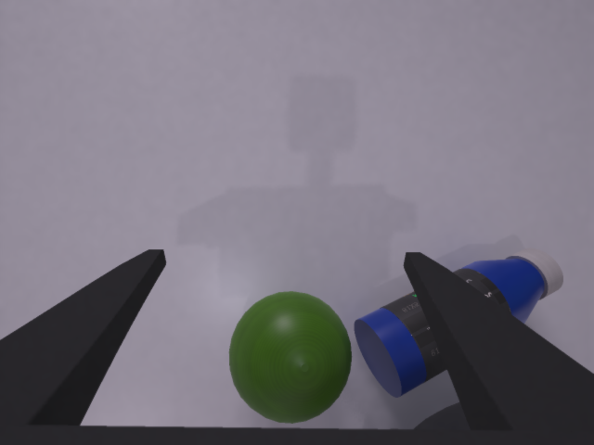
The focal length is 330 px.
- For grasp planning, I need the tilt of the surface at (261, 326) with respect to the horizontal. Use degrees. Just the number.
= 50
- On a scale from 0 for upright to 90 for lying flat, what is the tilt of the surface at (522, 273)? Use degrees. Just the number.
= 55
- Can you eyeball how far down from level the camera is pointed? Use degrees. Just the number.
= 74
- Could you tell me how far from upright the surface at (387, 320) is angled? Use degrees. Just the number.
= 32
